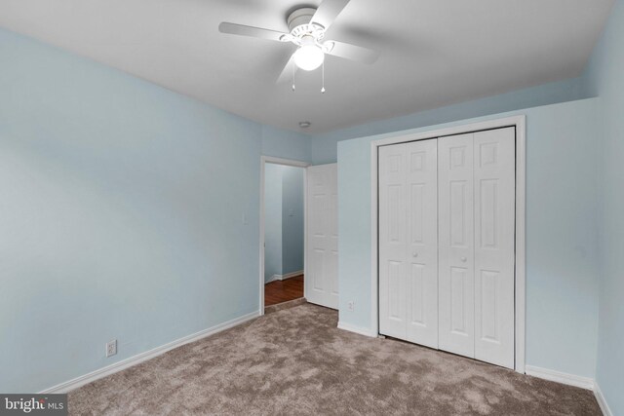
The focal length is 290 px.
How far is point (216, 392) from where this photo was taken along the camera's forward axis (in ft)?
7.04

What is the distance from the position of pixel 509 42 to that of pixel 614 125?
33.6 inches

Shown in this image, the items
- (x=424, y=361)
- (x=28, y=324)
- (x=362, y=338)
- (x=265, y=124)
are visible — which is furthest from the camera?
(x=265, y=124)

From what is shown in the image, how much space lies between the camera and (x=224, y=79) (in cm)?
262

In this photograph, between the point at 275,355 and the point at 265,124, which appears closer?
the point at 275,355

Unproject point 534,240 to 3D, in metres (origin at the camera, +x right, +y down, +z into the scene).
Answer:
(1.73, 0.25, 2.29)

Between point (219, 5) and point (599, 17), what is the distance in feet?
7.46

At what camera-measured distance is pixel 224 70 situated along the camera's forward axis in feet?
8.07

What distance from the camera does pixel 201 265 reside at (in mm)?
3119

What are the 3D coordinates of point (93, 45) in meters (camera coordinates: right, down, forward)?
(-1.56, -1.16, 2.10)

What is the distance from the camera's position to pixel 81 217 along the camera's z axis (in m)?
2.23

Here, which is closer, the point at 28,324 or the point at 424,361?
the point at 28,324

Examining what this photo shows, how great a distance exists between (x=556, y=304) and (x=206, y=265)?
10.3 ft

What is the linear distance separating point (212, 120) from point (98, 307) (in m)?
2.06

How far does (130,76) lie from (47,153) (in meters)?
0.93

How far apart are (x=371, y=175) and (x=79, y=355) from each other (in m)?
2.93

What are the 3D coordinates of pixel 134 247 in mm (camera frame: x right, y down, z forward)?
(-1544, 347, 2555)

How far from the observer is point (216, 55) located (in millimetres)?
2217

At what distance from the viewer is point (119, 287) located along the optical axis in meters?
2.45

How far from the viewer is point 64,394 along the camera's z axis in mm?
2113

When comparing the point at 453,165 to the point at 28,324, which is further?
the point at 453,165

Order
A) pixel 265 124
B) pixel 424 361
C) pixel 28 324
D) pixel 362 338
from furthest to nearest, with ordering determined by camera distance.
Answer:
1. pixel 265 124
2. pixel 362 338
3. pixel 424 361
4. pixel 28 324

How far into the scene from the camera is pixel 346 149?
3.33m
